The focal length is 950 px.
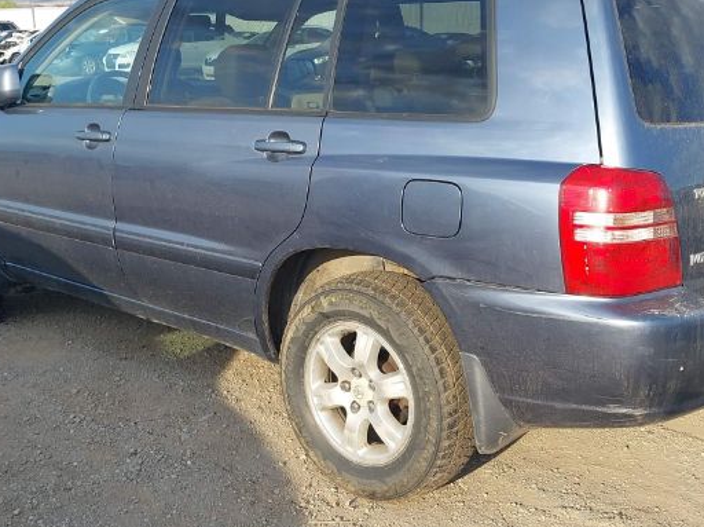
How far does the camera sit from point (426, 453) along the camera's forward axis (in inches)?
127

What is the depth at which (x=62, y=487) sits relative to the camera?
3.53 m

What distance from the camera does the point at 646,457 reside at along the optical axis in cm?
376

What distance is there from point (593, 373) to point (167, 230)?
1895 mm

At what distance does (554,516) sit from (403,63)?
1654 mm

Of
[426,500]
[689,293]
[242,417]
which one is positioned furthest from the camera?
[242,417]

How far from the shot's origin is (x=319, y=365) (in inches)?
139

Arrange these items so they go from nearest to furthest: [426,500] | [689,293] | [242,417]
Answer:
[689,293] < [426,500] < [242,417]

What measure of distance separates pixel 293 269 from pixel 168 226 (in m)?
0.62

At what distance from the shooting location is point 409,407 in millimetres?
3341

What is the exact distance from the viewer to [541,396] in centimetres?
300

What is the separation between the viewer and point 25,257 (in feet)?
15.6

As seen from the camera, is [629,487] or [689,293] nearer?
[689,293]

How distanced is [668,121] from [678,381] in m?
0.79

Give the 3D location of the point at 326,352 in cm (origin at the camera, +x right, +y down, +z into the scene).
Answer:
(-9, 32, 349)

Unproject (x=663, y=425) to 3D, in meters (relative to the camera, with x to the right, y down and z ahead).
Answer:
(1.29, 0.67, 4.00)

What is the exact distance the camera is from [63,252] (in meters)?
4.49

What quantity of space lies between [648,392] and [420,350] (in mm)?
723

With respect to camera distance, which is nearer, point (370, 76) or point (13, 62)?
point (370, 76)

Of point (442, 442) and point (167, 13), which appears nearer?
point (442, 442)

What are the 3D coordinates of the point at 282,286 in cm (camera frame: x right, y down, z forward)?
(-27, 9, 372)

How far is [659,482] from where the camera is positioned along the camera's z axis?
3567mm

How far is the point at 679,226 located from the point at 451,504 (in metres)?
1.29
